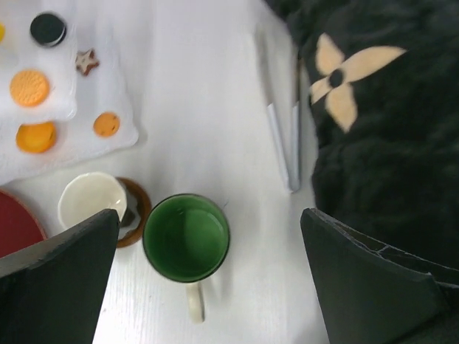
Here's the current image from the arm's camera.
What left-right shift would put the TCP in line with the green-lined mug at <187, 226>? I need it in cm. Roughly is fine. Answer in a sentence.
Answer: Measured left/right from the fingertips, the green-lined mug at <187, 226> sits 4 centimeters left.
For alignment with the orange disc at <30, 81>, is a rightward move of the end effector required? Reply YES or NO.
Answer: NO.
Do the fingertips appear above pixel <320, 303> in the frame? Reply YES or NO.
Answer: YES.
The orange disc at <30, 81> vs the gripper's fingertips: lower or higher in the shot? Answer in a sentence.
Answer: The orange disc at <30, 81> is higher in the shot.
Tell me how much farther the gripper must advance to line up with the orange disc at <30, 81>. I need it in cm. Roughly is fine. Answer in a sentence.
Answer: The remaining forward travel before the fingers are even with the orange disc at <30, 81> is 26 centimeters.
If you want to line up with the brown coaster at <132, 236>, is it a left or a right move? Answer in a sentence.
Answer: The side of the gripper that the brown coaster at <132, 236> is on is the left.
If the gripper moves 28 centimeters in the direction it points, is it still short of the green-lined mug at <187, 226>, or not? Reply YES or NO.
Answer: NO.
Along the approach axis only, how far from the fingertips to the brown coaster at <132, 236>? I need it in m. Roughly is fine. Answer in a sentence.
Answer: Along the gripper's pointing direction, the brown coaster at <132, 236> lies ahead of the fingertips by 0.15 meters.
